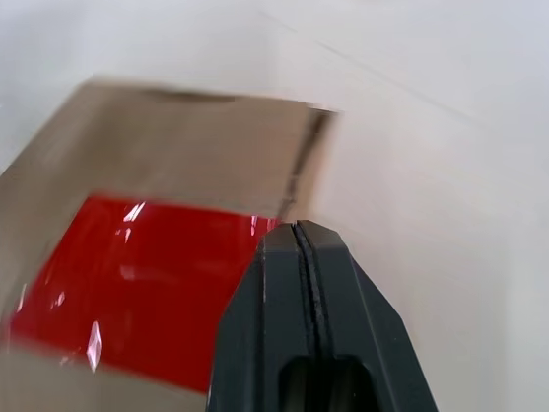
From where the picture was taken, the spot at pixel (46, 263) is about 12 centimetres away.
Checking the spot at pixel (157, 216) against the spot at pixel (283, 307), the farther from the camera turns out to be the spot at pixel (157, 216).
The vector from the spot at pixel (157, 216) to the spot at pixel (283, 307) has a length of 7 centimetres.
